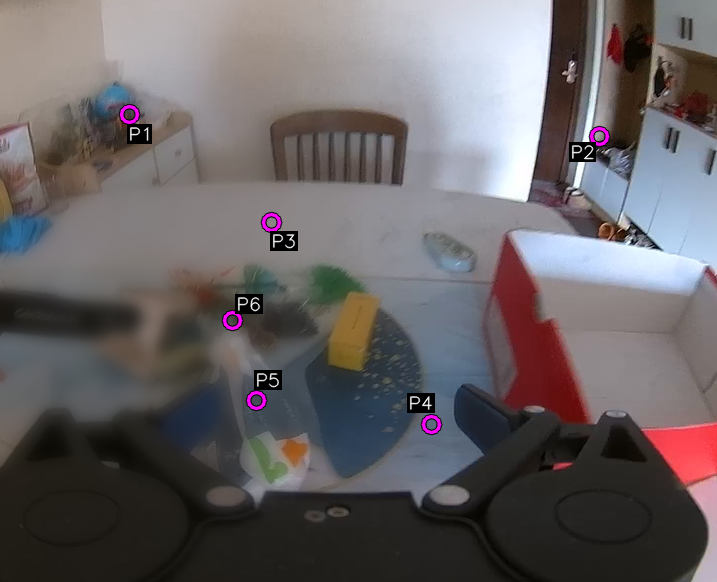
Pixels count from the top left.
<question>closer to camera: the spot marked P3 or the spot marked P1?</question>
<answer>spot marked P3</answer>
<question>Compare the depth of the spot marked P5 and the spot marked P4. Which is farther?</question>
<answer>spot marked P4</answer>
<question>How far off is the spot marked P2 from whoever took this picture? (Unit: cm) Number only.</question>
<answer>244</answer>
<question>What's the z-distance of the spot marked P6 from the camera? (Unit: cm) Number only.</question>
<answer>31</answer>
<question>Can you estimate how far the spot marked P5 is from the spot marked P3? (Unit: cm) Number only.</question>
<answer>37</answer>
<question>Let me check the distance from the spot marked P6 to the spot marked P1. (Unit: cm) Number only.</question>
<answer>118</answer>
